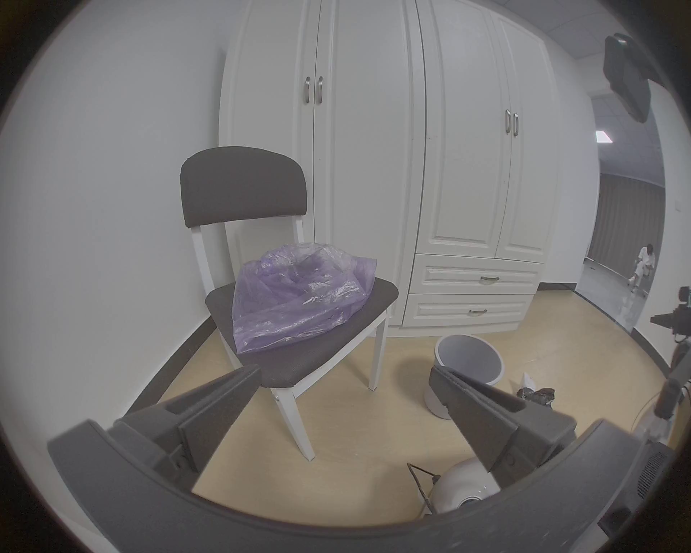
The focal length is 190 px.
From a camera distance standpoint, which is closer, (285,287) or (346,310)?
(346,310)

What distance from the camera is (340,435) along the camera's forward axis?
478 millimetres

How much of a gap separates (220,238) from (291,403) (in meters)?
0.879

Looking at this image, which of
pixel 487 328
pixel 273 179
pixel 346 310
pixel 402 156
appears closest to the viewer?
pixel 346 310

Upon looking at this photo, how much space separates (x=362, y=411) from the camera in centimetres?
56.0

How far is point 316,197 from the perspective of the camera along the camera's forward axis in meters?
0.650

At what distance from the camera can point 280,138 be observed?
0.561m

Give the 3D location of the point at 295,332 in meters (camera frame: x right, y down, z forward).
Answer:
(-0.071, 0.078, 0.256)

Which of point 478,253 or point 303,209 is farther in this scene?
point 478,253

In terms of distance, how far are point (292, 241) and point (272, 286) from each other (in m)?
0.391

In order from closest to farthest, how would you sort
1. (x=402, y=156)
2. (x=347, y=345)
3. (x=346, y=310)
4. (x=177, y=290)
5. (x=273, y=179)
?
(x=346, y=310) → (x=347, y=345) → (x=273, y=179) → (x=402, y=156) → (x=177, y=290)

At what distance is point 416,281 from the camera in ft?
2.530

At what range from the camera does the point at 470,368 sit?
56.3 centimetres

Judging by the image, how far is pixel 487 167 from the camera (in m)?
0.557

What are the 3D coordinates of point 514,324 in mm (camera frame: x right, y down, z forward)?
(1023, 285, 867)

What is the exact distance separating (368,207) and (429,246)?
0.946 ft

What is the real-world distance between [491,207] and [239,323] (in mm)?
917

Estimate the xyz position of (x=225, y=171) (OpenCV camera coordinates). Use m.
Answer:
(-0.306, -0.271, 0.388)

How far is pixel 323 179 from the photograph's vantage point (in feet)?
2.043

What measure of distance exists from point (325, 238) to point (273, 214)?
0.232 m

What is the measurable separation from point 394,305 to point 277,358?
0.675 meters

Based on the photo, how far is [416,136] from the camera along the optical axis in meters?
0.540

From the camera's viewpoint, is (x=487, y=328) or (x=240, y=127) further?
(x=487, y=328)
